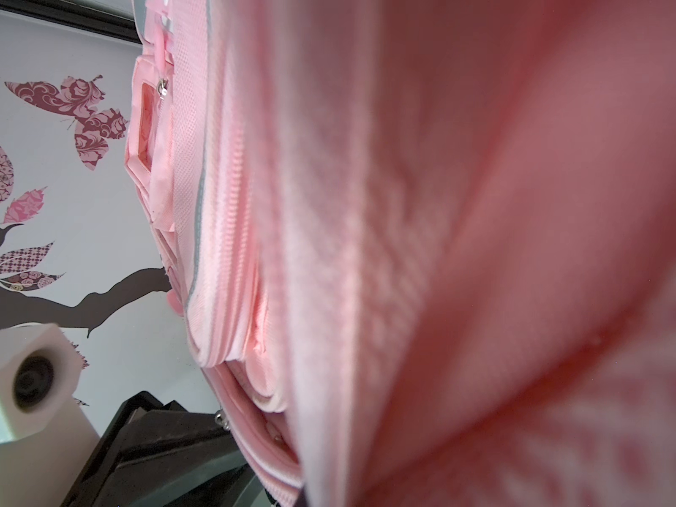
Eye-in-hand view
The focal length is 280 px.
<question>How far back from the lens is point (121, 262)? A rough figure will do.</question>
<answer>642 mm</answer>
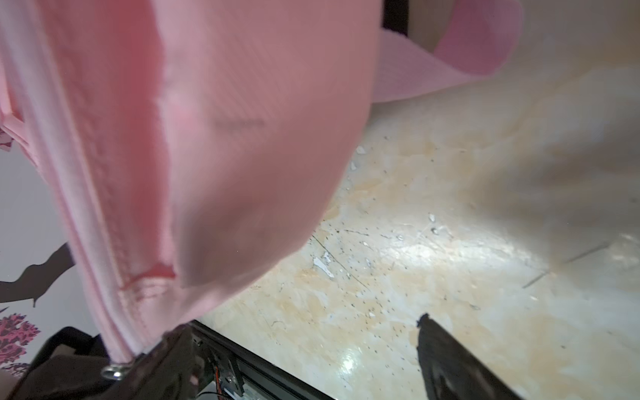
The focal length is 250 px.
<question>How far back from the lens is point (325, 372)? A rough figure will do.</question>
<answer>249 mm</answer>
